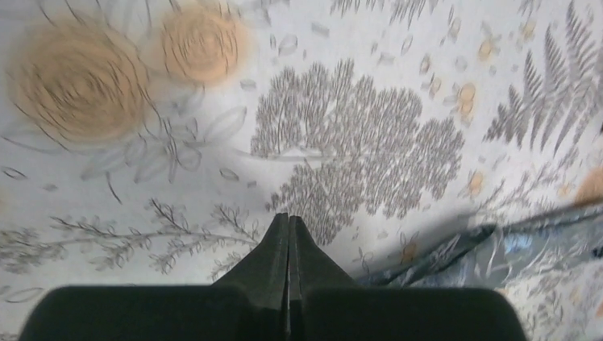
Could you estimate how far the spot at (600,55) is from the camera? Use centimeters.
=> 23.1 centimeters
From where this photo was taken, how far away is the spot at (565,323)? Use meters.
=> 0.379 meters
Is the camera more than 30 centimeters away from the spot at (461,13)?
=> no
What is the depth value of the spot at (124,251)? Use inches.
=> 5.3 inches
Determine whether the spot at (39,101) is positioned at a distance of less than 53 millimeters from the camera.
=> no
